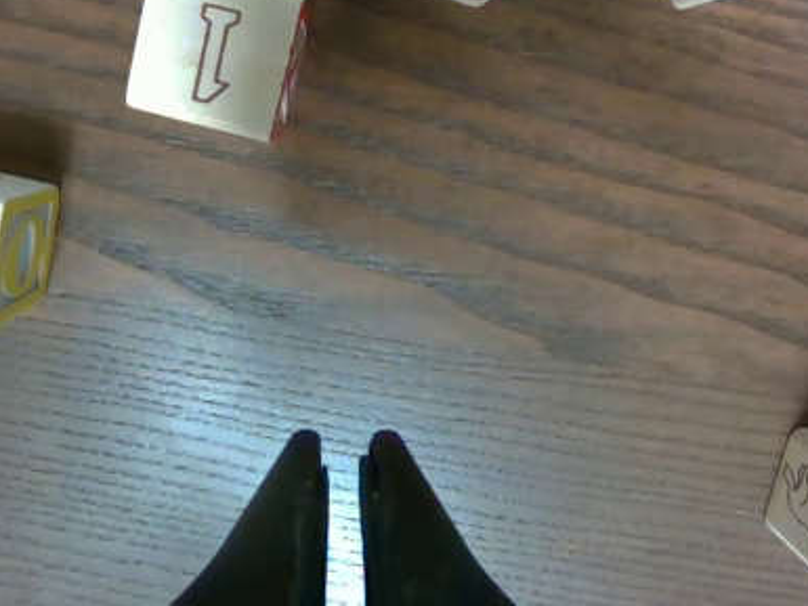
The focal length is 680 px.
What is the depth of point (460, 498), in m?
0.18
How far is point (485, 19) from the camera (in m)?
0.16
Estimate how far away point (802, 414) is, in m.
0.18
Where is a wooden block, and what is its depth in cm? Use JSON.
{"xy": [223, 28], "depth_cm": 13.3}
